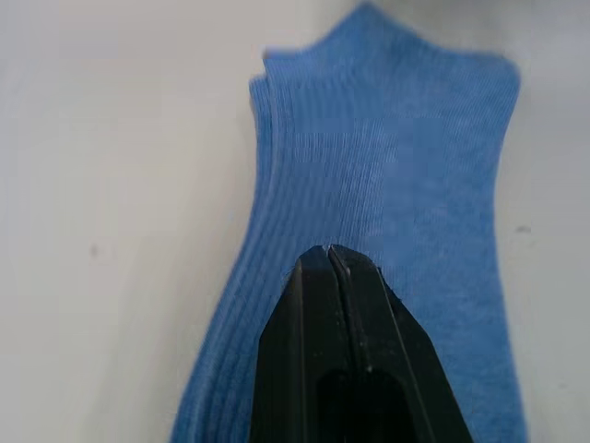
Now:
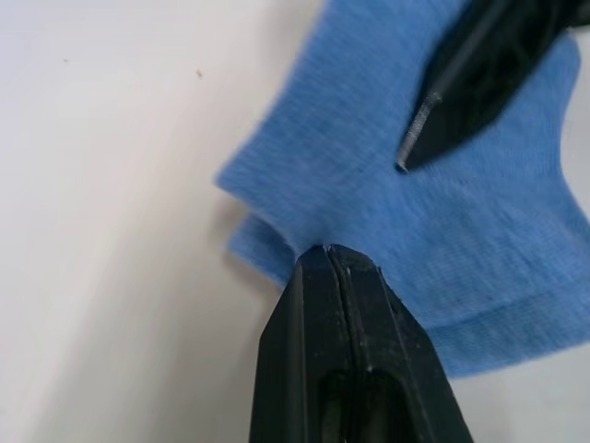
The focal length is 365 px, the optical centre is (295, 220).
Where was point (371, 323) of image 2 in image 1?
on the gripper
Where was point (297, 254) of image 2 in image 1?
on the gripper
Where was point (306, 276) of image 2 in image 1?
on the gripper
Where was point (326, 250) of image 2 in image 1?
on the gripper
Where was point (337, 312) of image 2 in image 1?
on the gripper
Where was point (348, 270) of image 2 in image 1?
on the gripper
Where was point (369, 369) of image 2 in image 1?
on the gripper
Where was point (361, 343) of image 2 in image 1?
on the gripper
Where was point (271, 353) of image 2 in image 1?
on the gripper
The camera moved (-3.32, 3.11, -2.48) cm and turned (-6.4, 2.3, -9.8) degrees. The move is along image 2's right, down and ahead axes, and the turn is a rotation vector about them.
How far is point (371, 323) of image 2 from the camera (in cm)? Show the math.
In image 1: it moves with the camera, so can't triangulate
Estimated depth ≈ 6.2 cm
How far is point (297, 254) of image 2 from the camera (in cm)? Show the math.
In image 1: it moves with the camera, so can't triangulate
Estimated depth ≈ 8.9 cm
